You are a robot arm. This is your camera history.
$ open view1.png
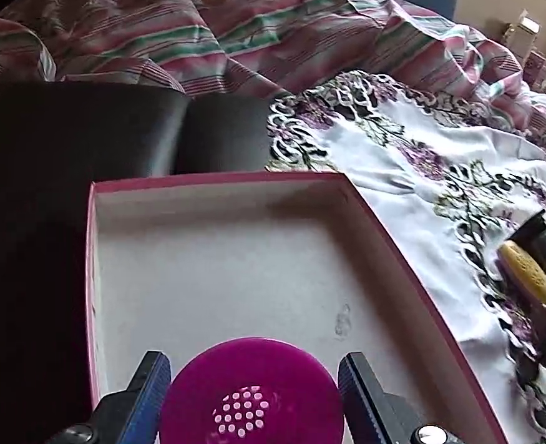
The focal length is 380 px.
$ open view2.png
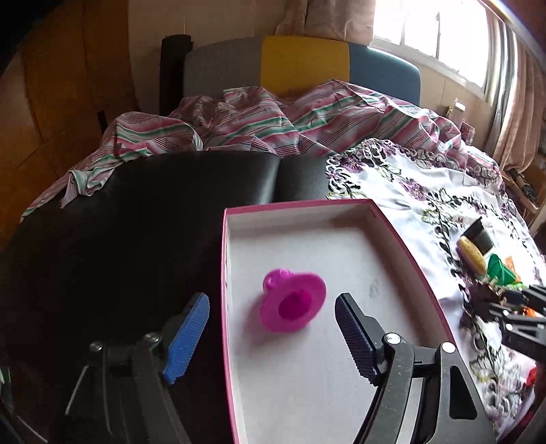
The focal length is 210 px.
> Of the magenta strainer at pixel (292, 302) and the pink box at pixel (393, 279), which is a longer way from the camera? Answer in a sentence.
The pink box is farther.
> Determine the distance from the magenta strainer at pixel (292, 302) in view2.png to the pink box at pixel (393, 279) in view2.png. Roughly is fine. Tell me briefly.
Somewhere around 5 in.
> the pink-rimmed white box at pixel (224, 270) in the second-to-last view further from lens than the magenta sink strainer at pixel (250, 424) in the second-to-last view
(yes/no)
Yes
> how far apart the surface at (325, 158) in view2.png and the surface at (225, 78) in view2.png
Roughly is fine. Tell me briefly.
Approximately 27 in.
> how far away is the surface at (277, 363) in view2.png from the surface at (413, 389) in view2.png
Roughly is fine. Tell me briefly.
About 5 in, straight-line.
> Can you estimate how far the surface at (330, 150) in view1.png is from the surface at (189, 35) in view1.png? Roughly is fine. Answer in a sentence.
That's roughly 13 in.
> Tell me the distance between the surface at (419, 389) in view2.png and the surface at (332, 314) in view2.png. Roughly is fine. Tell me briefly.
~5 in
